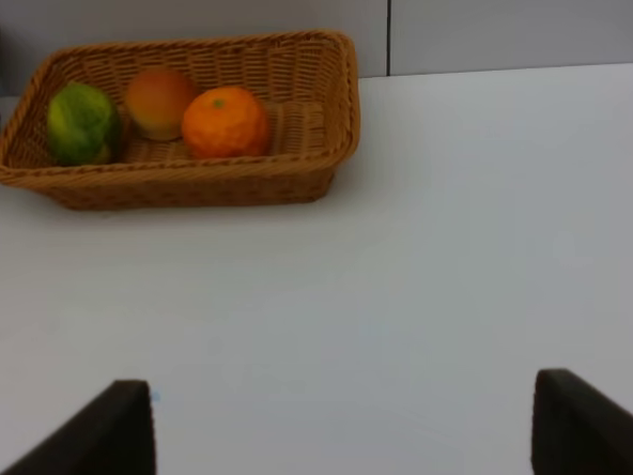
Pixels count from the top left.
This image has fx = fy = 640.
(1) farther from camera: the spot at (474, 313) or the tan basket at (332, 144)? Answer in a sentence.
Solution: I think the tan basket at (332, 144).
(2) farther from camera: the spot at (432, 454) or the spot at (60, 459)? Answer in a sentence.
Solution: I think the spot at (432, 454).
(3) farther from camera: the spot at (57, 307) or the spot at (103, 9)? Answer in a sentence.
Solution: I think the spot at (103, 9).
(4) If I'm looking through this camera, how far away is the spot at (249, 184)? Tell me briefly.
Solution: Around 51.9 centimetres.
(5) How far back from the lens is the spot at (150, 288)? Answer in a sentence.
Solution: Its depth is about 50.0 centimetres.
